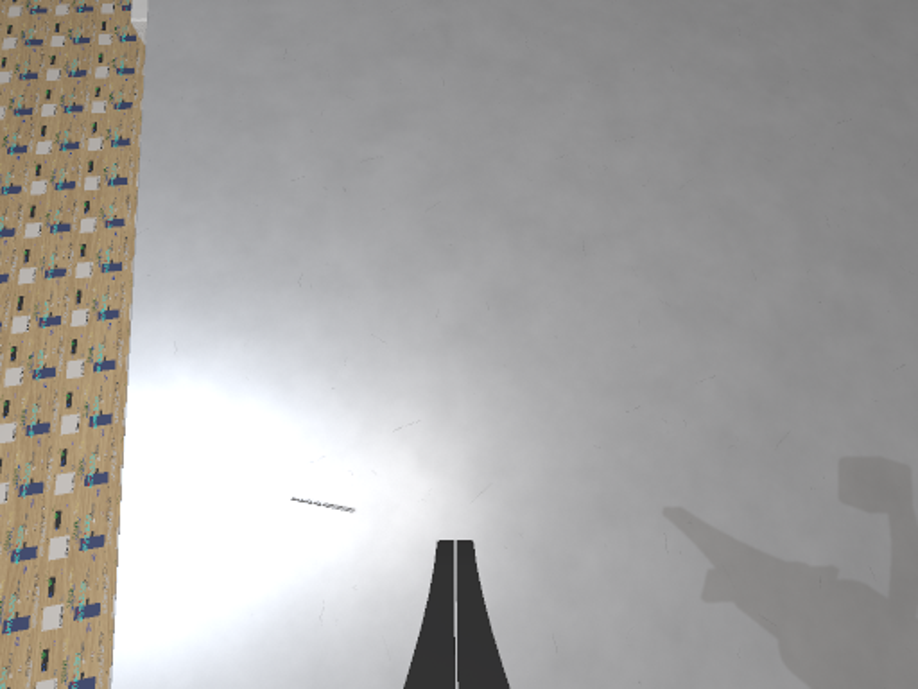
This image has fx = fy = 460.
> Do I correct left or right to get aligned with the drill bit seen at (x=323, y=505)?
left
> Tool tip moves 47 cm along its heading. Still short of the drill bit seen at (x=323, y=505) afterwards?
no
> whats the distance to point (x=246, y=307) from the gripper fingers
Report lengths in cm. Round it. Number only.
39
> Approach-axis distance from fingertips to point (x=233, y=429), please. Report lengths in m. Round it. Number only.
0.26
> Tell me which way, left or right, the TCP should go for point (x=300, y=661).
left
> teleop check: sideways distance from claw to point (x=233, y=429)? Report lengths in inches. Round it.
left: 8
